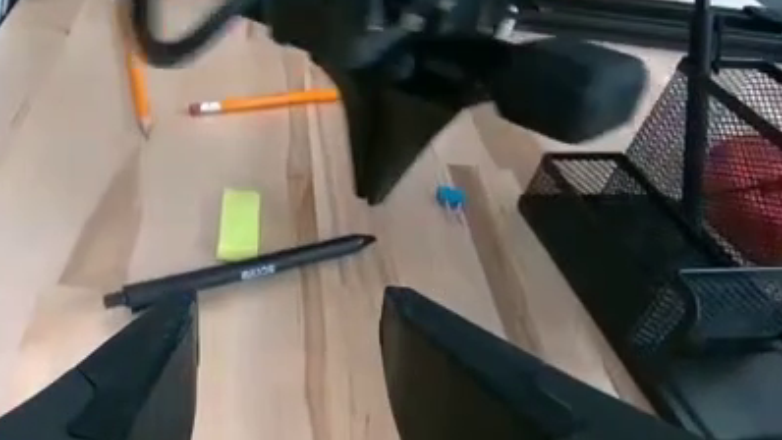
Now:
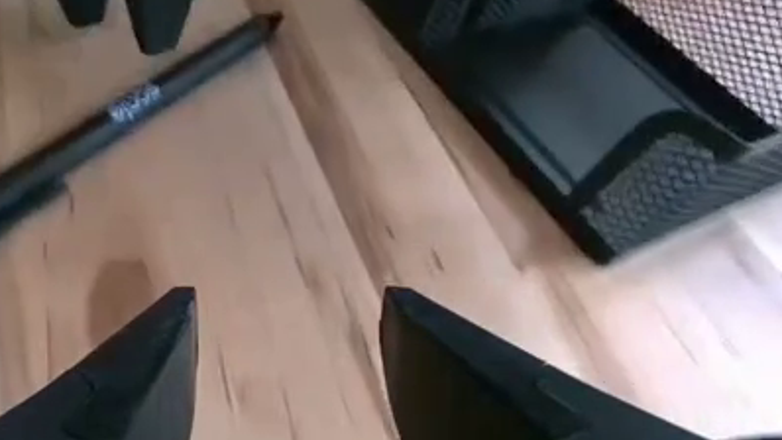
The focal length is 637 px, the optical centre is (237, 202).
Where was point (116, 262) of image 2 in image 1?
out of view
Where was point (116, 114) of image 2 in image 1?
hidden
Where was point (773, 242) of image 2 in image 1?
out of view
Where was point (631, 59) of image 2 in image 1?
out of view
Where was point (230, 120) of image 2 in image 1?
hidden
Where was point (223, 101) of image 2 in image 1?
hidden
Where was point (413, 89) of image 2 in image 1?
[614, 382]
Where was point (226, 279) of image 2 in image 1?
out of view
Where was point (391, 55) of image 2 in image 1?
[598, 350]
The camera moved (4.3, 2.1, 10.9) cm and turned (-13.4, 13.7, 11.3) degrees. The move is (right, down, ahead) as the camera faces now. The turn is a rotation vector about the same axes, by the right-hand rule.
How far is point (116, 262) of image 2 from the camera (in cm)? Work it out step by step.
Match in image 1: out of view, so can't triangulate
Depth ≈ 16.0 cm
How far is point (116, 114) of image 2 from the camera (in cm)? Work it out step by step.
Match in image 1: hidden, so can't triangulate
Depth ≈ 18.7 cm
